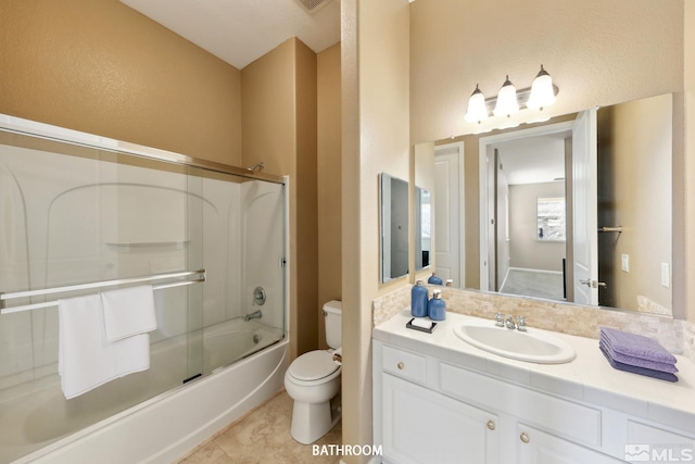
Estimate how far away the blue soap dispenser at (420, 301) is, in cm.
151.1
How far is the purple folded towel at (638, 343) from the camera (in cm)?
96.1
